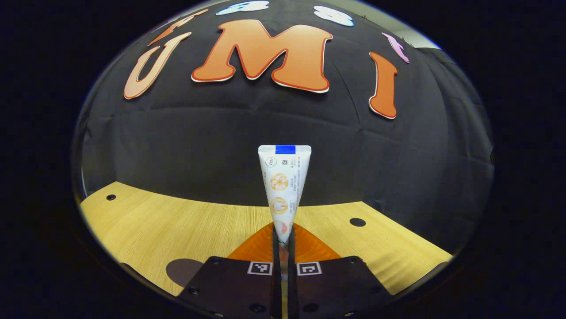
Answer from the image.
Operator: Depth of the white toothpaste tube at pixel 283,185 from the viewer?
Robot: 8.7 cm.
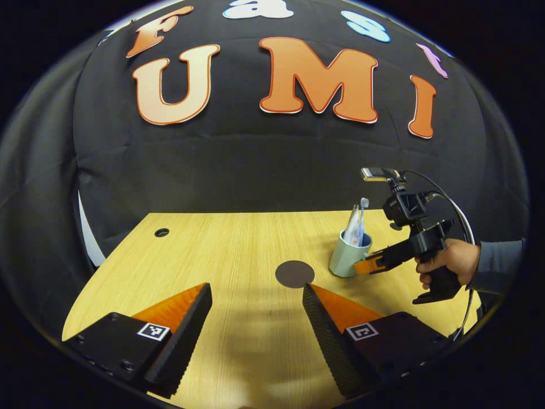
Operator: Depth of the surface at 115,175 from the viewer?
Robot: 50.4 cm.
